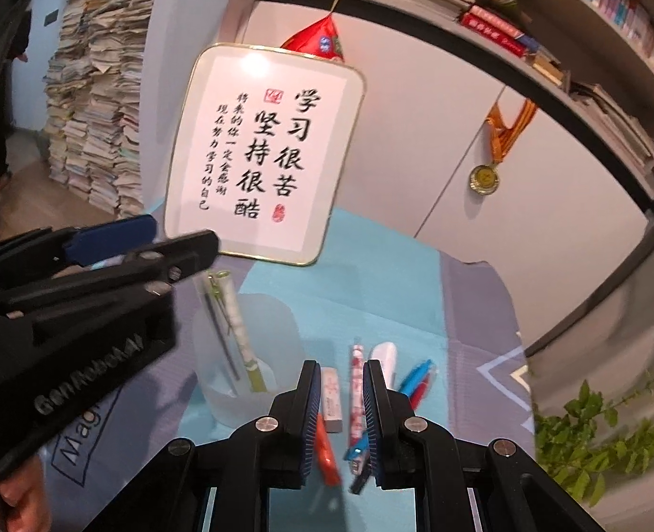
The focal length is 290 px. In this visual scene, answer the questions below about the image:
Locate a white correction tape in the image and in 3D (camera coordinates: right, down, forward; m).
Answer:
(388, 356), at (0.059, 0.087, 0.270)

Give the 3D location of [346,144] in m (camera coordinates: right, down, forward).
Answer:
(0.020, -0.135, 0.304)

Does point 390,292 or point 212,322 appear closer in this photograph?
point 212,322

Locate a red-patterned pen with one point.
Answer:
(355, 396)

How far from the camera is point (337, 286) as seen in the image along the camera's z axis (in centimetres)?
34.6

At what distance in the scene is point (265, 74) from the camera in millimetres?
261

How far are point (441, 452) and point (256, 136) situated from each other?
12.26 inches

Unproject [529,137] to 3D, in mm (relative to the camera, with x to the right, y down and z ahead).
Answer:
(389, -264, 432)

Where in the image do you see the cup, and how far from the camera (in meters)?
(282, 336), 0.192 meters

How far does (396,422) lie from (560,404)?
35.70 inches

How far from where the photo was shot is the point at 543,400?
0.664 m

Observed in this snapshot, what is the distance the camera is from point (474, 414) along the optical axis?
10.62 inches

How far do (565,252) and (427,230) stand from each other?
1.192ft

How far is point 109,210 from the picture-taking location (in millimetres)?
967

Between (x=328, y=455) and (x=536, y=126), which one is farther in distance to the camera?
(x=536, y=126)

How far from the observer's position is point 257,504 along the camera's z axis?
1.77 inches

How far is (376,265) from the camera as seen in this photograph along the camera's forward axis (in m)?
0.394

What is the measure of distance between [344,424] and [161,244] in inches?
8.44

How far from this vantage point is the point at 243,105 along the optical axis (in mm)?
271

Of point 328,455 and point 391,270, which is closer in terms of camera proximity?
point 328,455
